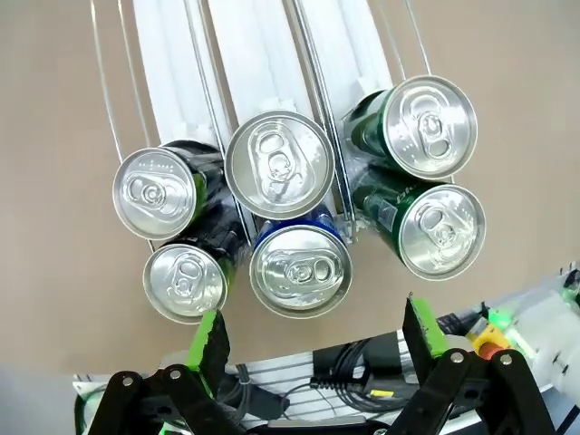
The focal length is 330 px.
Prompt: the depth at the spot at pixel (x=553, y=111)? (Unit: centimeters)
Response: Depth: 26.9 centimeters.

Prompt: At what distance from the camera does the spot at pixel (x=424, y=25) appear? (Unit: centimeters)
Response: Around 25.5 centimeters.

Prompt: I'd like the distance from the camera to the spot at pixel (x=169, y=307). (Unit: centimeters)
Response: Roughly 18.7 centimeters from the viewpoint.

